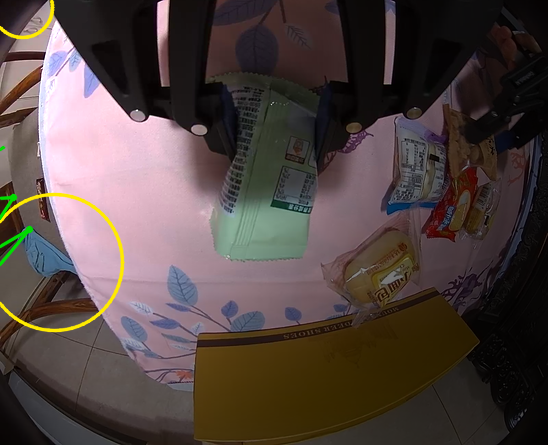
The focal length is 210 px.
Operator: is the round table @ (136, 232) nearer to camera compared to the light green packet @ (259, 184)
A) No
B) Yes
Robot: A) No
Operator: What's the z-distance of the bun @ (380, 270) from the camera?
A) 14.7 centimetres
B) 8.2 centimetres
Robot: A) 14.7 centimetres
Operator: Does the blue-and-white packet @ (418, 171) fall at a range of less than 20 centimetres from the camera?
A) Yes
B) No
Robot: A) Yes
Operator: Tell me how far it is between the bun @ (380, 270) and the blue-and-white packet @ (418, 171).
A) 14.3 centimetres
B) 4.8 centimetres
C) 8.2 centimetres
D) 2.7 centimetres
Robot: C) 8.2 centimetres
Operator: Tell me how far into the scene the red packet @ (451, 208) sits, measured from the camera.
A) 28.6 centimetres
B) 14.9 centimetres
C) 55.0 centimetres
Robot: B) 14.9 centimetres
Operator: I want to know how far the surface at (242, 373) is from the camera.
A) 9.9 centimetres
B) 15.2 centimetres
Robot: B) 15.2 centimetres
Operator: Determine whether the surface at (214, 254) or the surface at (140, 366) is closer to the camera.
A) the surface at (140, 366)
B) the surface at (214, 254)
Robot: B) the surface at (214, 254)
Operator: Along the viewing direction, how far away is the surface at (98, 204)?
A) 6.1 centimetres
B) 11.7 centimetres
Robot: B) 11.7 centimetres
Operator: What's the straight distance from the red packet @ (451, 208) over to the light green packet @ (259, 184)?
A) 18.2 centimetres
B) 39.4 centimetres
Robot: A) 18.2 centimetres
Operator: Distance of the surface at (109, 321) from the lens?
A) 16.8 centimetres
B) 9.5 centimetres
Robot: A) 16.8 centimetres
